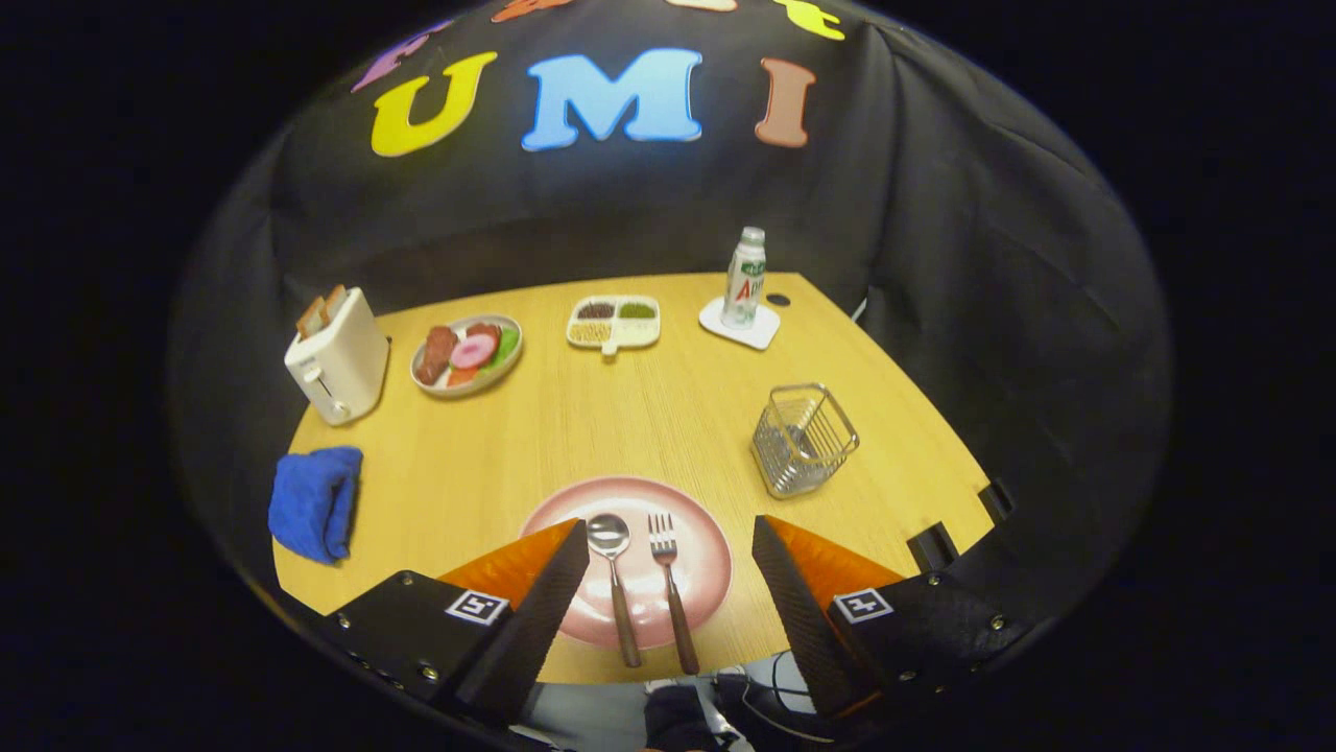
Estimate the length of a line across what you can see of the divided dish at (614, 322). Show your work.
Physical size ≈ 14.9 cm
Edges: (570, 325), (660, 325)
Apparent size = 660 − 570 = 90 px
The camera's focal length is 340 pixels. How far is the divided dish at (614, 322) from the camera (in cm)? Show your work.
Depth = focal length × physical size / apparent size = 340 × 14.9 / 90 = 56.3 cm
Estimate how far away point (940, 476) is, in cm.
34.7
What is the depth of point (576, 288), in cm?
68.7
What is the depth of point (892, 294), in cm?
78.4
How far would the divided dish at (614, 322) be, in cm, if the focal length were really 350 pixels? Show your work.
Depth = focal length × physical size / apparent size = 350 × 14.9 / 90 = 57.9 cm
